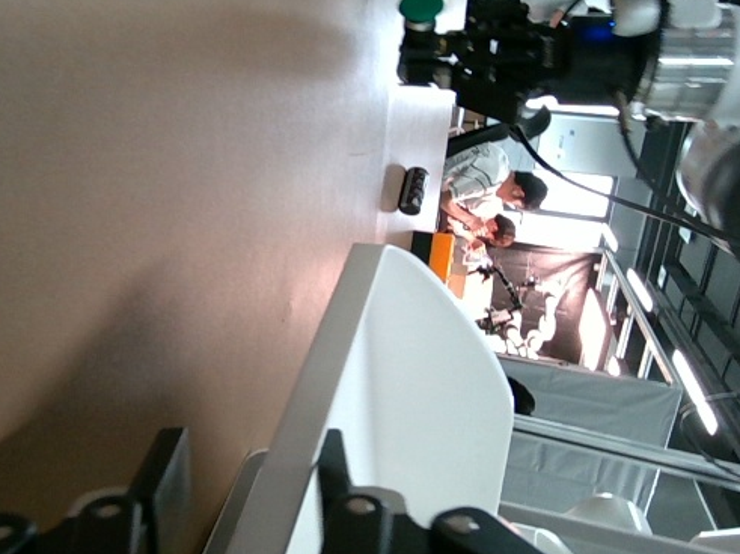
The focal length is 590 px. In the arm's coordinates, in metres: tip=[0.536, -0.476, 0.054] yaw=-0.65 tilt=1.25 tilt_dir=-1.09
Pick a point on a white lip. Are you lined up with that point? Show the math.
White lip: pixel (299, 459)
Where the gripper would land if it went straight down: (77, 409)
Error right in the image ≈ -0.010 m (as if seen from straight overhead; perspective puts the point's pixel right of the landing spot)
Error up in the image ≈ 0.019 m (as if seen from straight overhead; perspective puts the point's pixel below the landing spot)
Image right, in the arm's axes = (cos(yaw), sin(yaw)) = (cos(-0.65), sin(-0.65)) = (0.796, -0.605)
Image up, in the arm's axes = (-sin(yaw), cos(yaw)) = (0.605, 0.796)
Move = error right · image right + error up · image up = -0.010 · (0.796, -0.605) + 0.019 · (0.605, 0.796) = (0.004, 0.021) m
New position = tip + move = (0.536, -0.476) + (0.004, 0.021) = (0.540, -0.455) m
Length of the move = √(0.004² + 0.021²) = 0.021 m
Lined up (within 0.02 m)? 0.021 ≥ 0.02, so no
